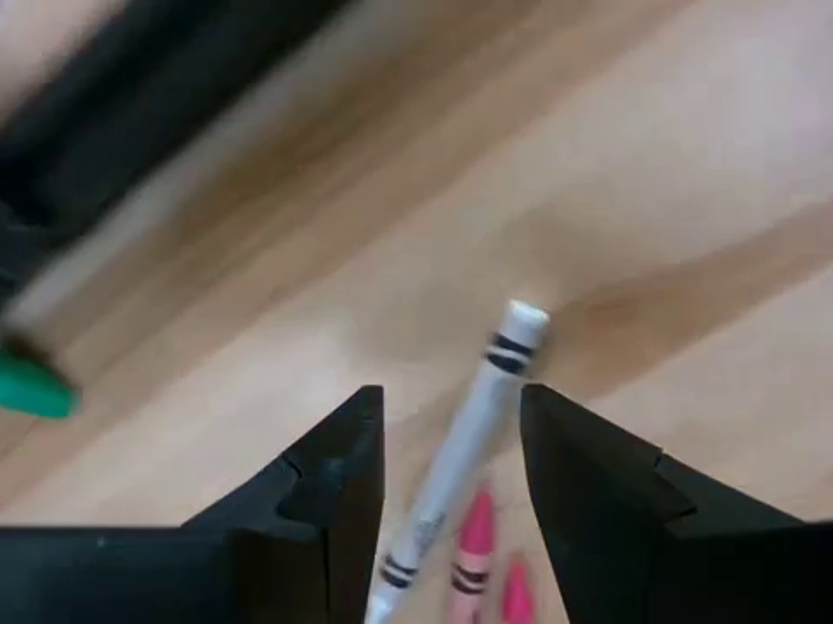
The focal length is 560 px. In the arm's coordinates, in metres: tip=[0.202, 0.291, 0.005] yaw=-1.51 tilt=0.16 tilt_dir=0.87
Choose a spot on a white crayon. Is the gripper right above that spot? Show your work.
White crayon: pixel (497, 383)
Going straight down, the gripper lands at: (460, 389)
Offset right in the image ≈ 0.008 m
Offset up in the image ≈ 0.002 m
Image right, in the arm's axes = (cos(yaw), sin(yaw)) = (cos(-1.51), sin(-1.51)) = (0.061, -0.998)
Image up, in the arm's axes = (-sin(yaw), cos(yaw)) = (0.998, 0.061)
Move = offset right · image right + offset up · image up = 0.008 · (0.061, -0.998) + 0.002 · (0.998, 0.061) = (0.002, -0.008) m
New position = tip + move = (0.202, 0.291) + (0.002, -0.008) = (0.204, 0.283) m
Distance to move = √(0.002² + (-0.008)²) = 0.008 m
Lined up (within 0.02 m)? 0.008 < 0.02, so yes
